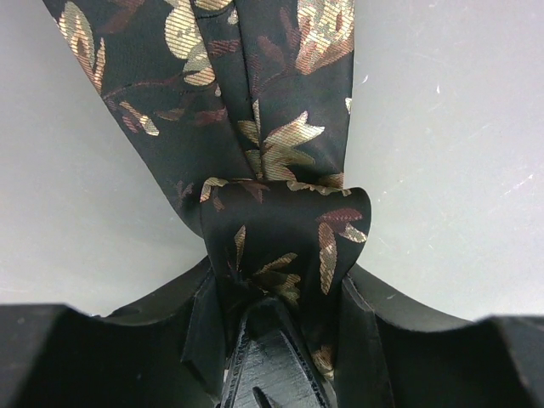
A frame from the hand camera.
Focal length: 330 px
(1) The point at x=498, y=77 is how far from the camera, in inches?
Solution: 4.3 in
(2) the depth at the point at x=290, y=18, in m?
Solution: 0.090 m
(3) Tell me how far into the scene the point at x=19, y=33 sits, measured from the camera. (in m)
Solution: 0.093 m
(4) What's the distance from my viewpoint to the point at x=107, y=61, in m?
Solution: 0.087 m
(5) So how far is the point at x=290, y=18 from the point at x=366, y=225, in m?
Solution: 0.063 m
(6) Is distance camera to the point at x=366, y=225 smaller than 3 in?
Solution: No
